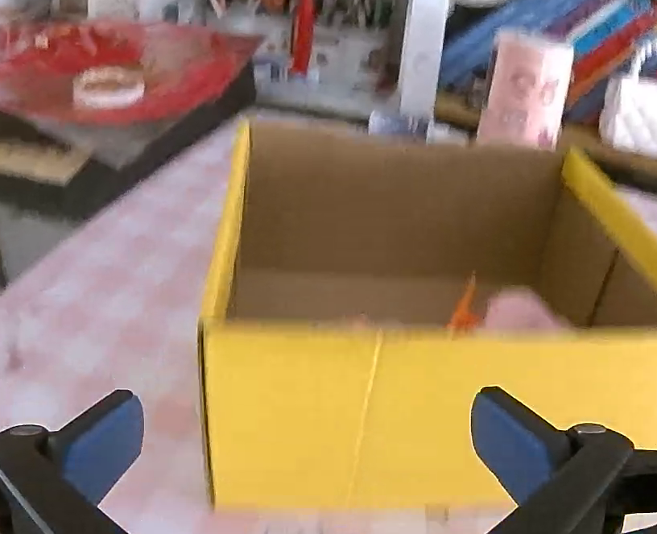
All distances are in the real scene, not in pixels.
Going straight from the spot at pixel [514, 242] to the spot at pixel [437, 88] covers 14.9 inches.
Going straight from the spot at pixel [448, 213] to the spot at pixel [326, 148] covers 4.0 inches.
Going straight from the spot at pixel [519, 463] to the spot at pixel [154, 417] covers 10.0 inches.
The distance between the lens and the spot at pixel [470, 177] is 16.2 inches.
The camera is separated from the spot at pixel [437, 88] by 29.6 inches.
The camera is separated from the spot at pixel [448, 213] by 16.8 inches.
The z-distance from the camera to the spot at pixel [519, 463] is 4.3 inches.
